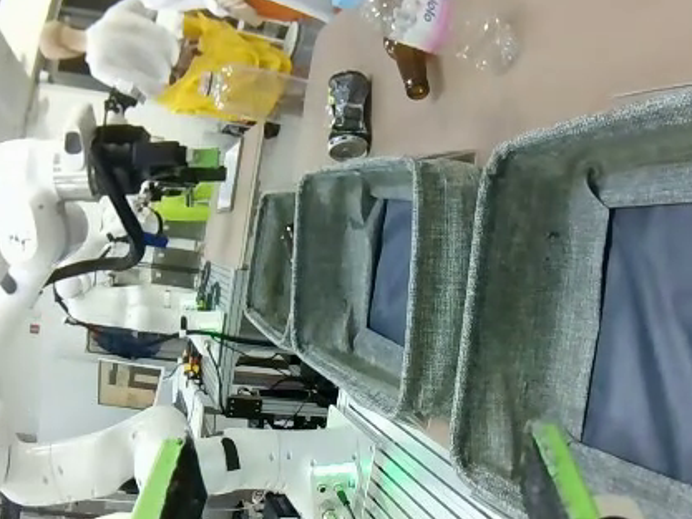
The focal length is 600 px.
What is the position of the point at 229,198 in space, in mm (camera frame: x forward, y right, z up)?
(2766, -540, 288)

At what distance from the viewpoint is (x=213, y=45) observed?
97.30 inches

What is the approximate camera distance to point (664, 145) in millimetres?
307

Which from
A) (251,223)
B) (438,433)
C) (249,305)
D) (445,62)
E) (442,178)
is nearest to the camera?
(442,178)

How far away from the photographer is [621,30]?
392 millimetres

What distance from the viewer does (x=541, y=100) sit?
478mm

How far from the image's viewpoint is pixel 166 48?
2.35 metres

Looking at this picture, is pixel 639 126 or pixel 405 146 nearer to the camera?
pixel 639 126

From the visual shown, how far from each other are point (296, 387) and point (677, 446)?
7.863ft

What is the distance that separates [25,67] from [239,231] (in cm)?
391.5

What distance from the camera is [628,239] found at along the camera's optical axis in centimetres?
36.3

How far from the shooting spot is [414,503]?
2.784 ft

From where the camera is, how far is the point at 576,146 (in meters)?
0.34

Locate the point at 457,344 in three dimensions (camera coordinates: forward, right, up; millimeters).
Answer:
(475, 89, -68)

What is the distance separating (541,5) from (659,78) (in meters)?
0.17

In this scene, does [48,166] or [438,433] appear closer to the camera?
[438,433]

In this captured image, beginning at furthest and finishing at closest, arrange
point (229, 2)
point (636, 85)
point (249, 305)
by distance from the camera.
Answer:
point (229, 2) > point (249, 305) > point (636, 85)

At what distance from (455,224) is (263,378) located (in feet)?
7.45

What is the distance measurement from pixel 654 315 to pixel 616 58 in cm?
19.1

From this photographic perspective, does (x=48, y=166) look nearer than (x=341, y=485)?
Yes

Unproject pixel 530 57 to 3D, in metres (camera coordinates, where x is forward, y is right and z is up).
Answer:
(0.500, 0.163, 0.181)

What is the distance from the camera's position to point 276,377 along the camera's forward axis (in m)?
2.65

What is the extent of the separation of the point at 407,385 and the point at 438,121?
0.31m
